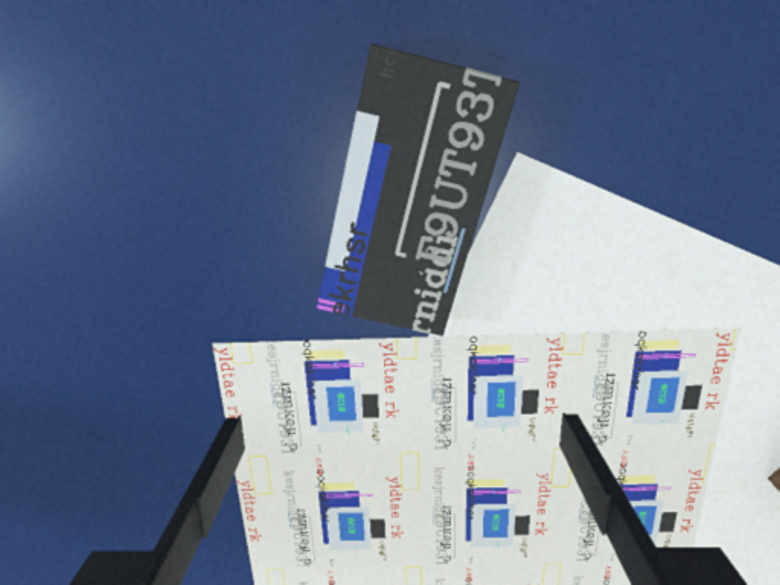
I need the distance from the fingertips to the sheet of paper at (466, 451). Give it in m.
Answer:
0.202
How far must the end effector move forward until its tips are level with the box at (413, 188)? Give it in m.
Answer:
0.126
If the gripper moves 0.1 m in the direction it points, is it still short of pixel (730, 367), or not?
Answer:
yes
